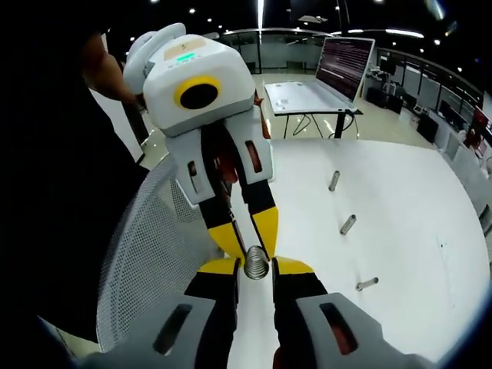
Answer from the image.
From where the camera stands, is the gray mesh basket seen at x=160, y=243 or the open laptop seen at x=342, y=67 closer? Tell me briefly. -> It's the gray mesh basket.
